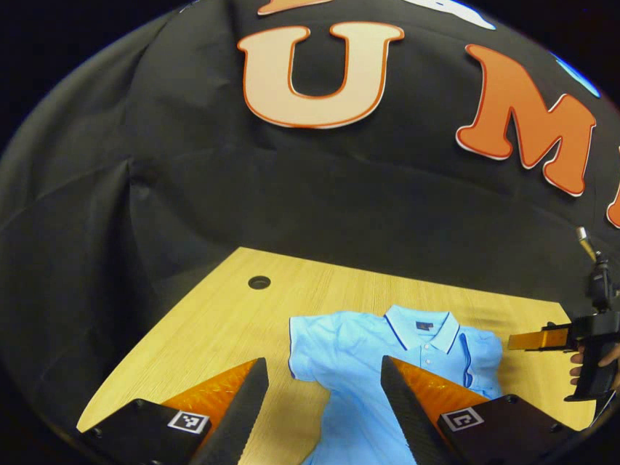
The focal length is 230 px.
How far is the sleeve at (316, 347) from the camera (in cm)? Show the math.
Actual size ≈ 8.5 cm
Edge pixels: (290, 347), (337, 348)
Size in the image = √((337 - 290)² + (348 - 347)²) = 47 px
Depth = focal length × actual size / size in the image = 230 × 8.5 / 47 = 41.6 cm
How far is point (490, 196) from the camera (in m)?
0.377
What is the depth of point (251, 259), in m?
0.642
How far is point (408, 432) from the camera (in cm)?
8.2
